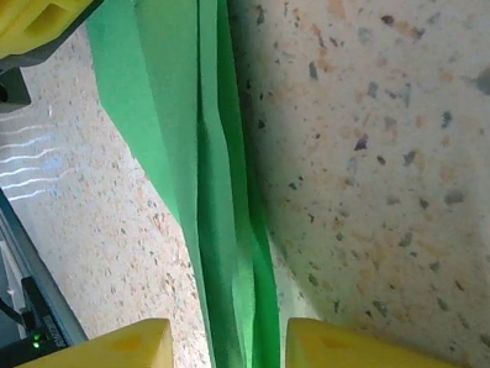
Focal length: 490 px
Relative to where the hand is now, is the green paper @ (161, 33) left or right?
Left.
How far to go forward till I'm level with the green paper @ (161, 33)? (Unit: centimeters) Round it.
4 cm.
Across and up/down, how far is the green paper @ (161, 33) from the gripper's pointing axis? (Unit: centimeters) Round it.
Left by 2 cm; up by 5 cm.
